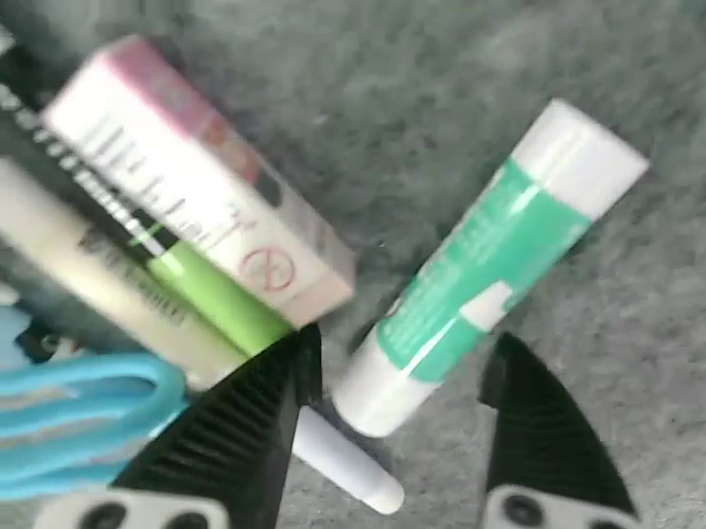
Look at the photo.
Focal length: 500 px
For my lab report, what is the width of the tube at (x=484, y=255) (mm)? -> Around 19 millimeters
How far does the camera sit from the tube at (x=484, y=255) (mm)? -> Around 96 millimeters
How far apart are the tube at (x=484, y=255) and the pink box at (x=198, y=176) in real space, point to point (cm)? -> Around 5 centimeters
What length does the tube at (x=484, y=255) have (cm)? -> Around 8 centimeters
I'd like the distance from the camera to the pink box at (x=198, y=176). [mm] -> Around 86 millimeters
